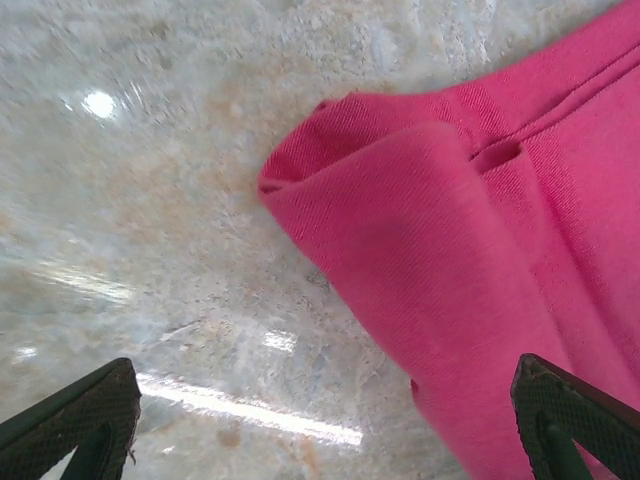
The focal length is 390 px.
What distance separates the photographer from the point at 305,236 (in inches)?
6.18

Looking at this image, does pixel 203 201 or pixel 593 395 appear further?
pixel 203 201

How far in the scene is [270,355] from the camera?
0.629 ft

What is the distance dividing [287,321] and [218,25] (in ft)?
0.45

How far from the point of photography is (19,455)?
60 millimetres

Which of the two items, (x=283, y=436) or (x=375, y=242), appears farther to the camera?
(x=283, y=436)

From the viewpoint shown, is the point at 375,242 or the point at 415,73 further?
the point at 415,73

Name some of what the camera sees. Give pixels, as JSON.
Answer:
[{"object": "pants", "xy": [470, 260]}]

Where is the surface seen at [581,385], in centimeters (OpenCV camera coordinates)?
(5.0, 2.7, 7.5)

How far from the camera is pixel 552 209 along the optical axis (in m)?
0.21

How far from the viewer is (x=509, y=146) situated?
20.2 cm

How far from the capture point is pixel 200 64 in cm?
16.9

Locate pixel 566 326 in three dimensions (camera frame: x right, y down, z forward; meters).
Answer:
(0.143, 0.048, 0.223)

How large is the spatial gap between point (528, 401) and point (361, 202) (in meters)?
0.09

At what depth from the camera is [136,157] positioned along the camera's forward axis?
166mm

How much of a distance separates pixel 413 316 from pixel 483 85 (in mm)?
126

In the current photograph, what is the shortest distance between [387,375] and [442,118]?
0.14m

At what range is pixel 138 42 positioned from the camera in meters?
0.16
